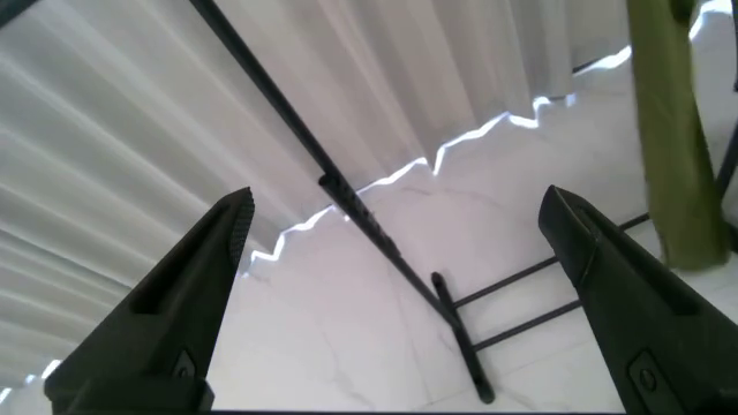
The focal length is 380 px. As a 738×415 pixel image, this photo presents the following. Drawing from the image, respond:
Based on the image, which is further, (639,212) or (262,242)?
(262,242)

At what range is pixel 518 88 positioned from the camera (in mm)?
1379

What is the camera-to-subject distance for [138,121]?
117.6cm

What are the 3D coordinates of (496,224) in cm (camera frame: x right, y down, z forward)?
(44.4, 5.7, 126.1)

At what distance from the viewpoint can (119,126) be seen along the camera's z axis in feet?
3.772

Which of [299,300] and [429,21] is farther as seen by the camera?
[299,300]

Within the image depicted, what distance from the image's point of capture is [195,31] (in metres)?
1.052

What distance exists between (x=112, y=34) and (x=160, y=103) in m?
0.229

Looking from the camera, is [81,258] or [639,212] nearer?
[639,212]

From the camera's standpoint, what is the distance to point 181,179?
4.374 ft

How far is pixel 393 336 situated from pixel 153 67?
107.9 cm

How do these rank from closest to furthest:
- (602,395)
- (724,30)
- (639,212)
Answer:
(602,395) → (639,212) → (724,30)

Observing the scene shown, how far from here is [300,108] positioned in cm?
131.6

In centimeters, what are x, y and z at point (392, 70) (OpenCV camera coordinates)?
(9.7, -46.6, 128.5)

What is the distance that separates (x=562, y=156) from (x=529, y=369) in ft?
2.410

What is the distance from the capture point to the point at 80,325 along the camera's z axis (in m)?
1.680

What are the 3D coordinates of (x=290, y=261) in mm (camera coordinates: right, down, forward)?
(-311, 226, 1583)

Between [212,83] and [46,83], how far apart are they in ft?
1.366

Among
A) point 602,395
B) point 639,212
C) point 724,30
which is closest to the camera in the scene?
point 602,395

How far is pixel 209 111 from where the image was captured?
1226mm

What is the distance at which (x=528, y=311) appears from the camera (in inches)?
41.53

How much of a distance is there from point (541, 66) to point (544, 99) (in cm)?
15.6

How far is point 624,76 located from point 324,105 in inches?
43.89
